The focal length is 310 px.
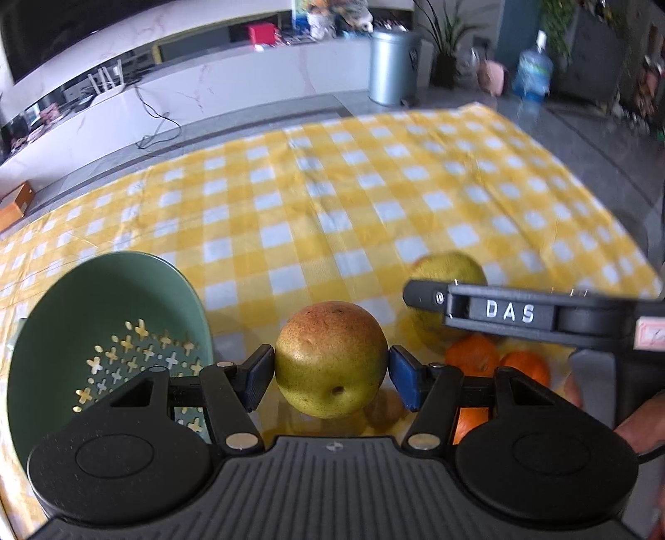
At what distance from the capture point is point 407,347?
9.34 inches

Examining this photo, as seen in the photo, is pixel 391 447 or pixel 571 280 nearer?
pixel 391 447

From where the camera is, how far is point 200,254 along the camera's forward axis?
0.296m

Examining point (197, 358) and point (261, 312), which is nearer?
point (197, 358)

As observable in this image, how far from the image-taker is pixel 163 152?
1.190 m

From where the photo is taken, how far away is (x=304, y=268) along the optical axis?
0.932 feet

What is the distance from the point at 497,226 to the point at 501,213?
27 millimetres

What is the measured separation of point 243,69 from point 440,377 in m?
1.609

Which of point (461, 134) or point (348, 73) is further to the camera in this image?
point (348, 73)

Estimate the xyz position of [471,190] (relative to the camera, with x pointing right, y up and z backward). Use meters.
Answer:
(0.173, 0.109, -0.352)

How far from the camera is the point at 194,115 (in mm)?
1311

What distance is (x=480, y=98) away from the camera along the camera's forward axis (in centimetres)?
156.1

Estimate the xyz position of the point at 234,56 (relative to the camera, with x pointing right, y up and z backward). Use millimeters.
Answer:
(-480, 1071, -1163)

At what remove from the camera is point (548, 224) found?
1.054 ft

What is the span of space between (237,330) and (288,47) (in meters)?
1.513

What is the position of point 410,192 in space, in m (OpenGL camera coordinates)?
(0.090, 0.099, -0.347)

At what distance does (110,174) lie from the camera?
1.126 meters

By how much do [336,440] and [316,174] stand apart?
349mm

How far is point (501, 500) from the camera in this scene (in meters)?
0.038

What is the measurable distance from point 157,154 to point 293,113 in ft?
2.208

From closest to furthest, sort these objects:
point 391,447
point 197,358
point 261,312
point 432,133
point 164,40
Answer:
point 391,447
point 197,358
point 261,312
point 432,133
point 164,40

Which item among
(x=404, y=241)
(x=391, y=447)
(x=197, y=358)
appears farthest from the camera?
(x=404, y=241)

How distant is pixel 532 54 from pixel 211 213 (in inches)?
96.15
